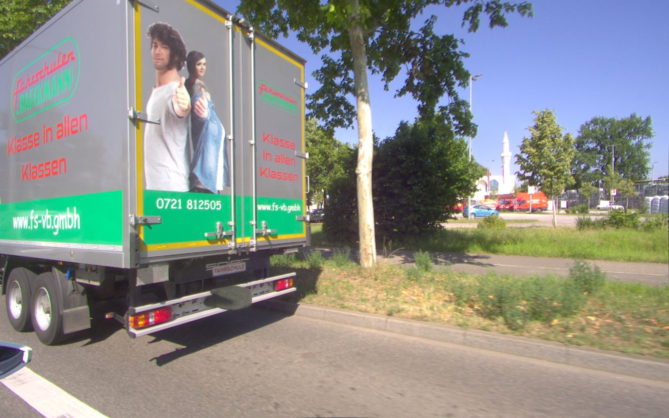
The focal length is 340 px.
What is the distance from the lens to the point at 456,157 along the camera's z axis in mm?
13317

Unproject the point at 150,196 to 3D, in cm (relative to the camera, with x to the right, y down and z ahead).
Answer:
(-156, -15, 290)

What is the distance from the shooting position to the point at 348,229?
15.0 meters

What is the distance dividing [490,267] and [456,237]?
4.98 metres

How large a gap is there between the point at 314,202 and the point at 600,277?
4868mm

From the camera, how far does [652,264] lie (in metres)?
8.96

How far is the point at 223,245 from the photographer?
11.6 ft

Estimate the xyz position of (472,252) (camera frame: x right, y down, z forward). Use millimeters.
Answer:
(4658, 1215, 11597)

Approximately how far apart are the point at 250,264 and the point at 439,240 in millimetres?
10136

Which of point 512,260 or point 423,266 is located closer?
point 423,266

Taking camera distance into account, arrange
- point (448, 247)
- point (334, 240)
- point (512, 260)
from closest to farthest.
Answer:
point (512, 260) → point (448, 247) → point (334, 240)

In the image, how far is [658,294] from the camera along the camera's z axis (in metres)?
5.66

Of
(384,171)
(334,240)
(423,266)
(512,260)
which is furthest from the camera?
(334,240)

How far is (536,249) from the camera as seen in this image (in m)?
10.8

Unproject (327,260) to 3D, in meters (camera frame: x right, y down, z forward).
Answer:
(-0.24, 1.28, 10.16)

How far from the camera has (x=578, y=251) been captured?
1014cm

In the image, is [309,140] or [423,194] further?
[423,194]

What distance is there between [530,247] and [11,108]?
12.5m

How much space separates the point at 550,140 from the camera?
57.7 feet

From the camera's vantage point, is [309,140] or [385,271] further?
[385,271]

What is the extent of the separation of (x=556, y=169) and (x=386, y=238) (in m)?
10.4

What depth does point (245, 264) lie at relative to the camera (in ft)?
13.5

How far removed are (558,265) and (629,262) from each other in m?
2.09
